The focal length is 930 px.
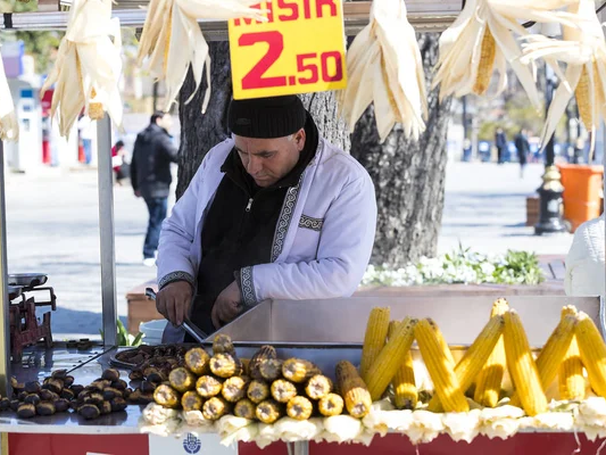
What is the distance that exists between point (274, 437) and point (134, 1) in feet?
5.94

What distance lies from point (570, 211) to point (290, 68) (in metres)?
14.9

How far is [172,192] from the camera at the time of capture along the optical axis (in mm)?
23525

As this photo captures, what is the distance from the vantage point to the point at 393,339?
2762 mm

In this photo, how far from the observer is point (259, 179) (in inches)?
160

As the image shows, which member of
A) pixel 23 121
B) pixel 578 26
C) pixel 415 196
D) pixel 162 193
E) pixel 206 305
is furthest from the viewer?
pixel 23 121

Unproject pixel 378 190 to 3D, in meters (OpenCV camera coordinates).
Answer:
(0.72, -0.36, 8.99)

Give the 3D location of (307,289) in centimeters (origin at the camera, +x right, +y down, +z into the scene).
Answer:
(2, 26, 390)

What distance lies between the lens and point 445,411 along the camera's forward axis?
265 centimetres

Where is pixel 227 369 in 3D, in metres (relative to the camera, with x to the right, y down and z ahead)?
(-0.22, 0.41, 2.69)

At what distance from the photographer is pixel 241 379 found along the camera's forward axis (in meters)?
2.67

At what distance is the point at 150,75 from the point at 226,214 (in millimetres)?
1516

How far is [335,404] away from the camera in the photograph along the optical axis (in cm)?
258

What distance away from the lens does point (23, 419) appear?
284 cm

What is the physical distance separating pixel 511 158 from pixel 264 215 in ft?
134

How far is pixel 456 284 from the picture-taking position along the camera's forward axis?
313 inches

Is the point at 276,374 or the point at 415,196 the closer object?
the point at 276,374

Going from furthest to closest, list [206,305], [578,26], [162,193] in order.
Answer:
1. [162,193]
2. [206,305]
3. [578,26]

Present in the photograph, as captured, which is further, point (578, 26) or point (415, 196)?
point (415, 196)

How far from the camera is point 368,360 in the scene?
112 inches

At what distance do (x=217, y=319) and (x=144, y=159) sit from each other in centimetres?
900

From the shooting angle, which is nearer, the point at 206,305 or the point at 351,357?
the point at 351,357

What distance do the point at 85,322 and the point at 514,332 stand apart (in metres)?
7.61
